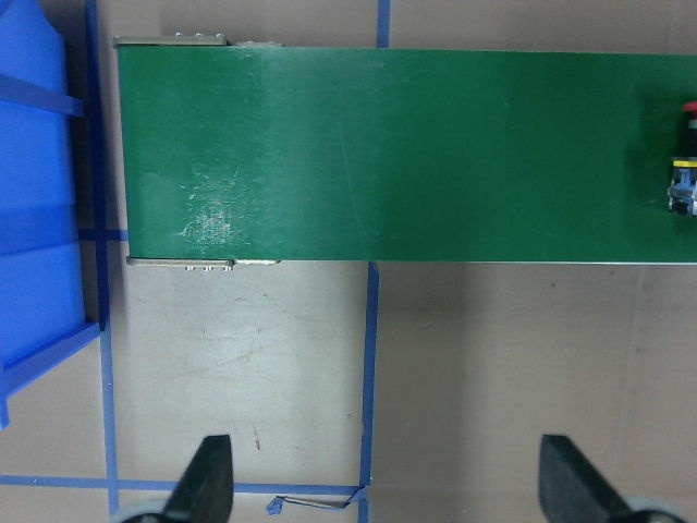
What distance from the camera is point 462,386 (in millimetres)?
467

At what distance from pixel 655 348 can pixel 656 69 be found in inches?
9.74

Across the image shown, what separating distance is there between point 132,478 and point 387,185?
36.9 cm

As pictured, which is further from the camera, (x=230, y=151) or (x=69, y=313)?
(x=69, y=313)

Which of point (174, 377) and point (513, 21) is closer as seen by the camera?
point (513, 21)

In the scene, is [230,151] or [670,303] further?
[670,303]

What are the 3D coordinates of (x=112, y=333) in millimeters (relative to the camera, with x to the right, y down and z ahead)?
(-216, 64, 457)

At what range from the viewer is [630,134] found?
1.200 feet

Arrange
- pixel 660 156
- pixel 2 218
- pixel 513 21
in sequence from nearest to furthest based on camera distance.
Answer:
pixel 2 218 → pixel 660 156 → pixel 513 21

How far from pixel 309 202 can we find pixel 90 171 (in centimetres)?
20.5

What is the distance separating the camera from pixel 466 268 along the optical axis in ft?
1.48

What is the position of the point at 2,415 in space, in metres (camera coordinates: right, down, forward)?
(-0.225, 0.098, 0.325)

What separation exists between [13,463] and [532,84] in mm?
562

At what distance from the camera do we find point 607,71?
35.9cm

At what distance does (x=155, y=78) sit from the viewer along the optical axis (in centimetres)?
35.6

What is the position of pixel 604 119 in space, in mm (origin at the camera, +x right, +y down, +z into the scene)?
(183, -104, 364)

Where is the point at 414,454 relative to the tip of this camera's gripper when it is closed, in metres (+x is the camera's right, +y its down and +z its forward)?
(0.047, 0.124, 0.318)

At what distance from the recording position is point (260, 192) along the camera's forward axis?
369 millimetres

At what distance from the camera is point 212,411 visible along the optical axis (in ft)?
1.54

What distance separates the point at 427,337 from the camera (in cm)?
45.9

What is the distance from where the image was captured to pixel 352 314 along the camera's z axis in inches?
17.92

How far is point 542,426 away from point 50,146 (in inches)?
19.16

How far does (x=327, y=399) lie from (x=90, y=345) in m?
0.22

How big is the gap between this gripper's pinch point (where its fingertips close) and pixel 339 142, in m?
0.25

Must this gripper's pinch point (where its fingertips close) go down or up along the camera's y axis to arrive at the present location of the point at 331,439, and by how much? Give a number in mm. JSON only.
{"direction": "down", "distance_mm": 108}

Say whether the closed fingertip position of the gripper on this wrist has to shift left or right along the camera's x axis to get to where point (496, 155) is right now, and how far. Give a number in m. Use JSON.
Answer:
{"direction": "right", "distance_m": 0.093}

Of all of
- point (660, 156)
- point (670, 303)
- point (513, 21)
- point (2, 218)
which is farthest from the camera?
point (670, 303)
